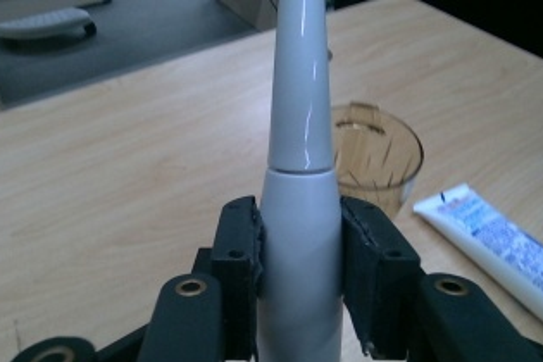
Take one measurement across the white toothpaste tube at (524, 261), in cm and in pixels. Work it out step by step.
Physical size: about 4.1 cm
Opposite edges: (504, 287), (540, 243)
Apparent size = sqrt((540 - 504)^2 + (287 - 243)^2) = 57 px
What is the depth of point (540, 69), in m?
0.47
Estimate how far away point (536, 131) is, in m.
0.39
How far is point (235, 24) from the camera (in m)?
1.70
